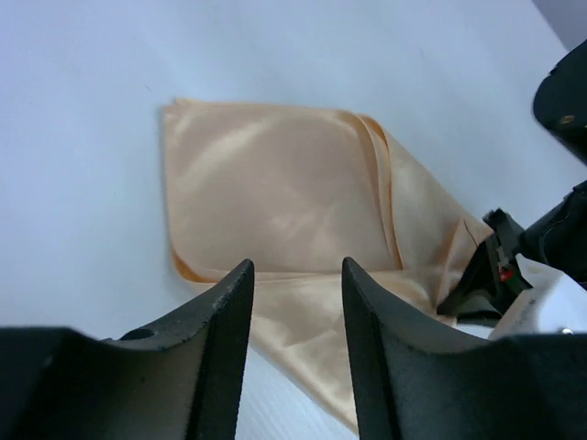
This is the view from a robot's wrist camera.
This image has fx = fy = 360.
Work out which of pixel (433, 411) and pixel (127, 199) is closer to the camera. Pixel (433, 411) is closest.
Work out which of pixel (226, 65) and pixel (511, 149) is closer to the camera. Pixel (226, 65) is closest.
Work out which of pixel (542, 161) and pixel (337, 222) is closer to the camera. Pixel (337, 222) is closest.
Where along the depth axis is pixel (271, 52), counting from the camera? It's about 13.6 inches away.
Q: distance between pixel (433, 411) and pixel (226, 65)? The distance is about 13.0 inches.
